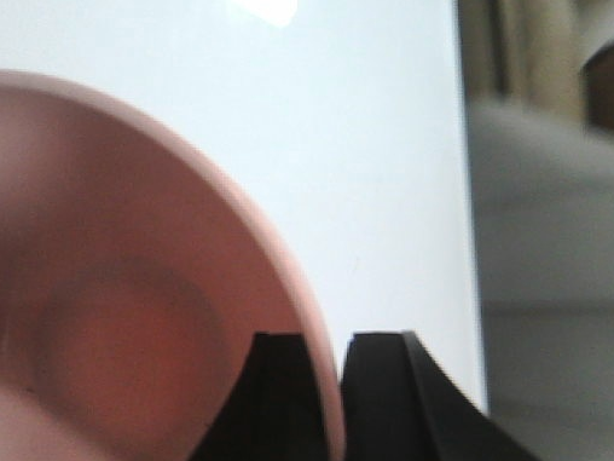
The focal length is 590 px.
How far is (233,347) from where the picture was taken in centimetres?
15.4

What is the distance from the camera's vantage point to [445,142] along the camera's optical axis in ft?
2.00

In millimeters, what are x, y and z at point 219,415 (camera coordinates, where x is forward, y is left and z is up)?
(86, 12, -26)

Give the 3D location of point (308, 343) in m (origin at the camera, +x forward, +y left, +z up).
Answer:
(0.103, 0.000, -0.019)

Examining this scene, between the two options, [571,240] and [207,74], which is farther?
[571,240]

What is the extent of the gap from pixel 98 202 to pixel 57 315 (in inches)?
1.49

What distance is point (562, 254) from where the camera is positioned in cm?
75.3

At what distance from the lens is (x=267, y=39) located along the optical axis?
0.47 meters

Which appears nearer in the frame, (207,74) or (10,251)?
(10,251)

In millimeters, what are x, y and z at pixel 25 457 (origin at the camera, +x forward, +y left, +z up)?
(154, 70, -57)

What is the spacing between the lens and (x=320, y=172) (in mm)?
479

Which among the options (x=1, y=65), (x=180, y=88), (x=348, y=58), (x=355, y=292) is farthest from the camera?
(x=348, y=58)

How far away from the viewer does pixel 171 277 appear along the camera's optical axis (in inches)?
6.18

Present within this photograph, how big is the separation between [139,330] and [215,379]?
24 mm

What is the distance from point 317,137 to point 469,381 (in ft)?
0.89

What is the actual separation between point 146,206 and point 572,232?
0.71 meters

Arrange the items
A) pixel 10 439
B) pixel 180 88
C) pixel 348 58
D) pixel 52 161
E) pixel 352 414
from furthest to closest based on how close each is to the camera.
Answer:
pixel 348 58
pixel 180 88
pixel 10 439
pixel 52 161
pixel 352 414

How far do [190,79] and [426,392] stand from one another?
0.36 m

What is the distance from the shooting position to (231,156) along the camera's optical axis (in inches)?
16.62

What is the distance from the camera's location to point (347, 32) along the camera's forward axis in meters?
0.54

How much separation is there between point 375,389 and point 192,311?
2.97 inches

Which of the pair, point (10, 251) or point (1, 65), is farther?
point (1, 65)

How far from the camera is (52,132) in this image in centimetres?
12.6
